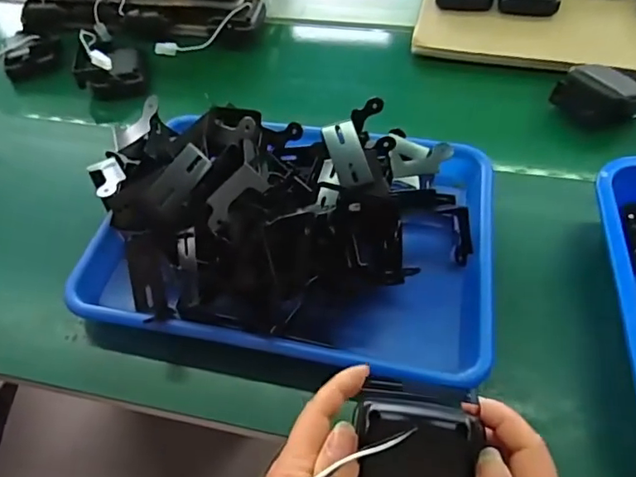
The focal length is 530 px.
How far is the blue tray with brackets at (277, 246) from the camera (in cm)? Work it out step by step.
Endpoints: (91, 178), (493, 259)
Actual size ≈ 33.9 cm
Size in the image = √((493 - 91)² + (259 - 178)²) = 410 px
Depth = focal length × actual size / size in the image = 530 × 33.9 / 410 = 43.8 cm
